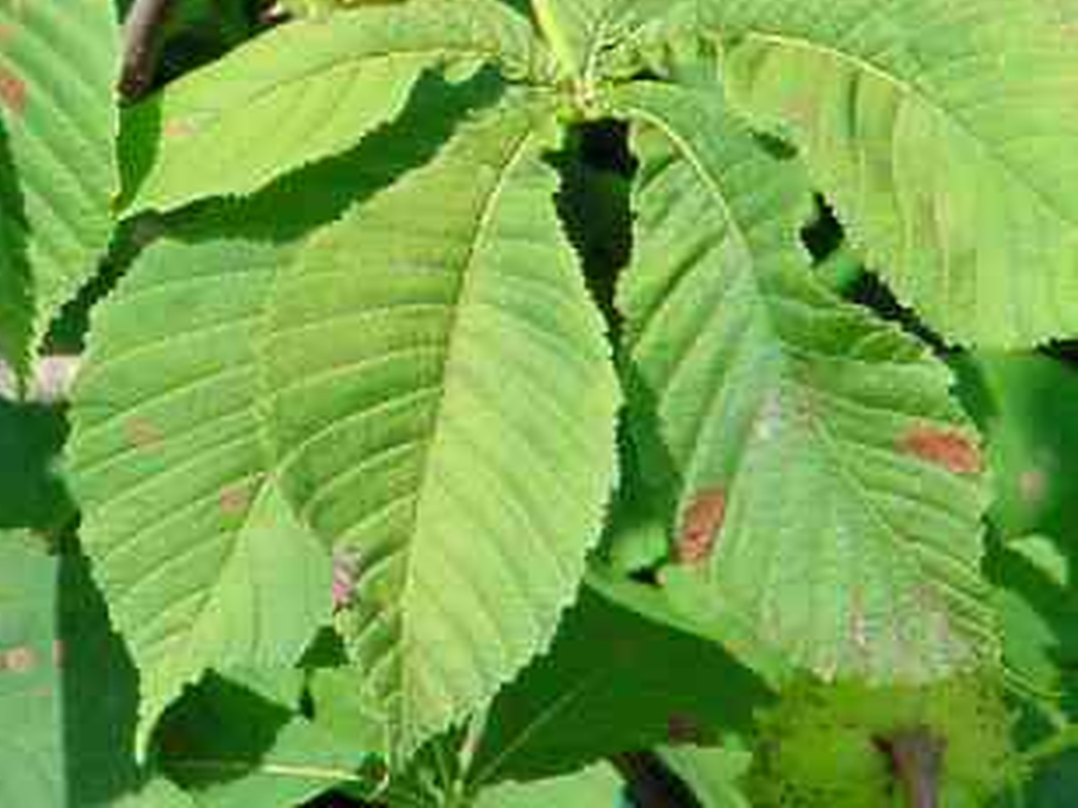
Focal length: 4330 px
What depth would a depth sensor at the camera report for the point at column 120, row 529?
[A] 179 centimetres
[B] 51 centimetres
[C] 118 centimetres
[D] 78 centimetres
D
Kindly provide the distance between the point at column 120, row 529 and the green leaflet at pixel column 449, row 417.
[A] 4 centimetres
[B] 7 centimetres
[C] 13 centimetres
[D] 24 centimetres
B
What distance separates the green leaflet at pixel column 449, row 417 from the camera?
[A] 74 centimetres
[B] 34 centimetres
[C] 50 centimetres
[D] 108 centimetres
A
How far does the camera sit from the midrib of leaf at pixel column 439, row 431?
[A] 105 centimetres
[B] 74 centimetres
B
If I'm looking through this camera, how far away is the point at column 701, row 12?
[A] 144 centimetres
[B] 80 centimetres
B
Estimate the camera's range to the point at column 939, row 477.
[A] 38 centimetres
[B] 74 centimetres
B
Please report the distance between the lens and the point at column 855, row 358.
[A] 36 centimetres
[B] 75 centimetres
B
